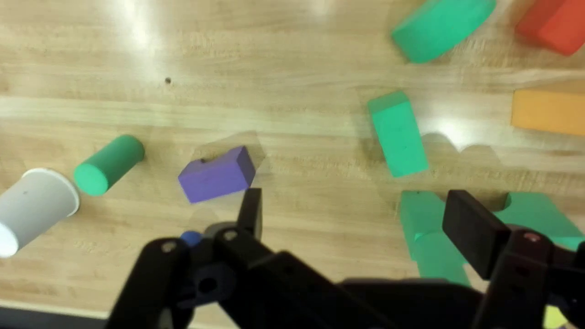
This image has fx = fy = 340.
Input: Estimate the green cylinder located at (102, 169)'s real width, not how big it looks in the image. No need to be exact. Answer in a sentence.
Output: The breadth of the green cylinder located at (102, 169) is about 4 centimeters.
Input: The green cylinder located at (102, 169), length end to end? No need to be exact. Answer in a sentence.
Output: The length of the green cylinder located at (102, 169) is about 8 centimeters.
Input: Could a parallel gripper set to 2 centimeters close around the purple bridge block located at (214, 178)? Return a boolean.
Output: False
